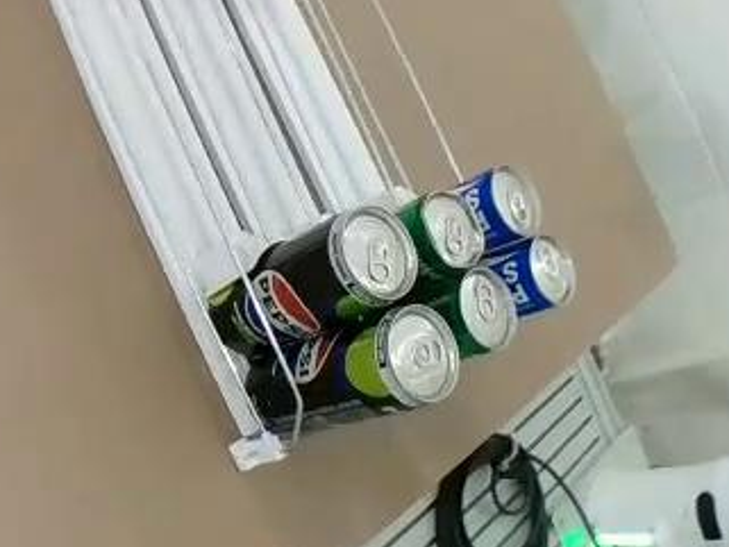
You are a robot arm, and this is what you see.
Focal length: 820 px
- closer to camera: the spot at pixel (339, 101) or the spot at pixel (91, 35)? Return JSON.
- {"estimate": "spot at pixel (91, 35)"}
- Of the two, the spot at pixel (689, 91) and the spot at pixel (14, 414), which one is farther back? Return JSON.
- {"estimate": "spot at pixel (689, 91)"}
- depth from camera for the spot at pixel (305, 5)
In centimeters, please. Return JSON.
- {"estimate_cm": 67.2}
- What is the distance between the camera and the spot at pixel (459, 259) in centimeters? Return JSON.
- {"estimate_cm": 48.1}
